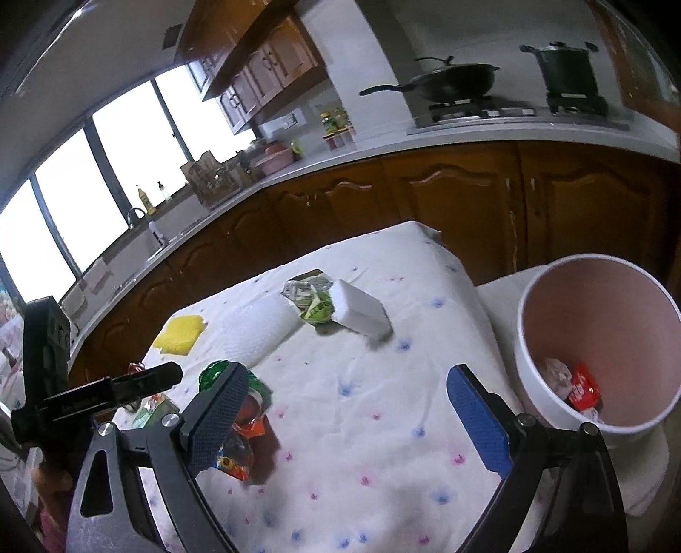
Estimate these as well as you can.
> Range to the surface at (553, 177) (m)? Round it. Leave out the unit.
0.44
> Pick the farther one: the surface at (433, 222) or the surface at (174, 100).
surface at (174, 100)
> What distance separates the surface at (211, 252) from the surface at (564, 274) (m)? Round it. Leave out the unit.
1.48
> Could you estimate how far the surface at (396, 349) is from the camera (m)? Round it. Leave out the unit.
0.25
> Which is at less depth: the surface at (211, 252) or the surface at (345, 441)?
surface at (345, 441)
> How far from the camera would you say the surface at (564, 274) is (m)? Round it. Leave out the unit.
0.21
